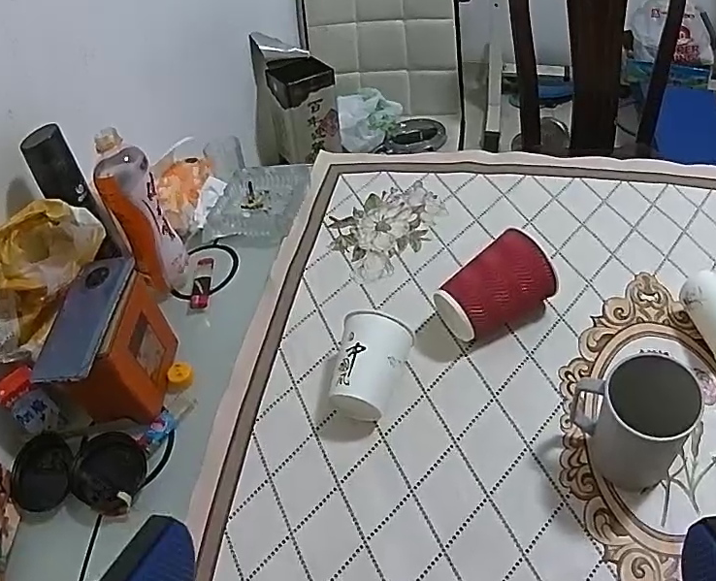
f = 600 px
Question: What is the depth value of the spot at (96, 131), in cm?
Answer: It's roughly 76.6 centimeters from the lens.

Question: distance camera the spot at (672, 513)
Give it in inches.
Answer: I'd say 17.5 inches.

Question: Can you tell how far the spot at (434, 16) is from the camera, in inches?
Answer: About 55.2 inches from the camera.

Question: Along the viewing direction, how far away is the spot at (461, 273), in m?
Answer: 0.602 meters or so.

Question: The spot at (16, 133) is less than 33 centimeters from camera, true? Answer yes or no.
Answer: no

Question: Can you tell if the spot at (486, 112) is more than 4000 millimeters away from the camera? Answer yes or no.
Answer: no

